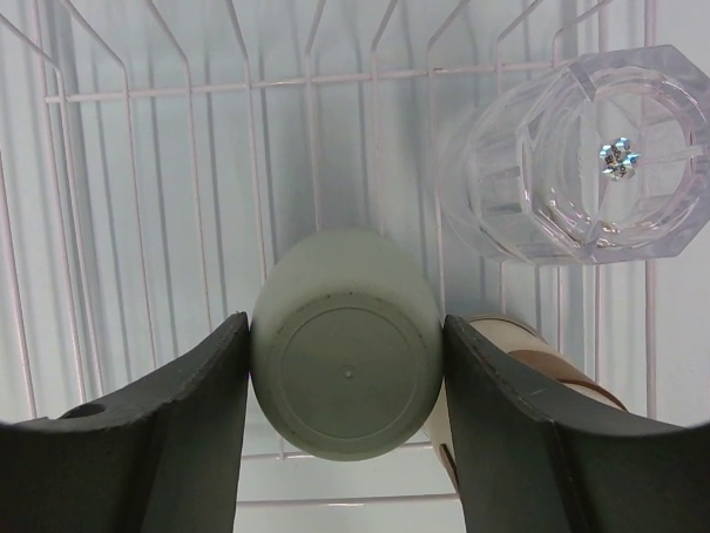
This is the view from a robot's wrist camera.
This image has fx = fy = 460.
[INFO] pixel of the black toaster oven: Not found
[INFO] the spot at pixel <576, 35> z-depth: 9.4 in
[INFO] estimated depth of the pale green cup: 4.9 in
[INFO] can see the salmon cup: No
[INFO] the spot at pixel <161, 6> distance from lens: 9.5 in
